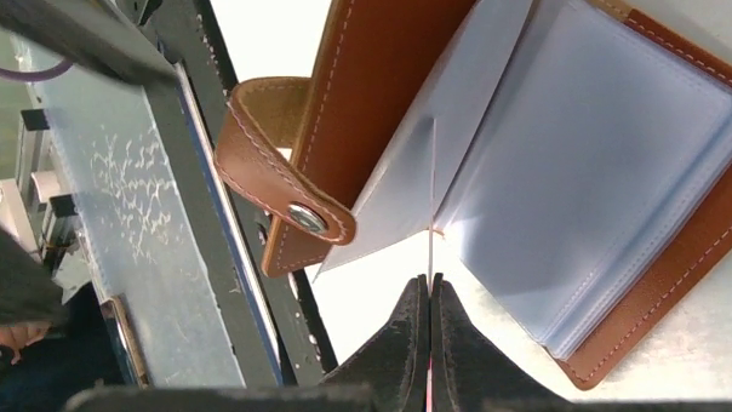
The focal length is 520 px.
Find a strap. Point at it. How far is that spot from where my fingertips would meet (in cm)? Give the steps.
Where the fingertips would meet: at (430, 289), depth ≈ 14.9 cm
Strap: at (258, 172), depth ≈ 11.7 cm
Ahead = object depth - fingertip depth = 11.7 - 14.9 = -3.2 cm
Right of the fingertips ≈ -3.8 cm
Down from the fingertips ≈ -3.0 cm
Distance = sqrt(ahead^2 + right^2 + down^2) = sqrt((-3.2)^2 + (-3.8)^2 + (-3.0)^2) = 5.8 cm
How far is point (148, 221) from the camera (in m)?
0.468
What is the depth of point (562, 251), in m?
0.161
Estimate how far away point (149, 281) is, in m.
0.513
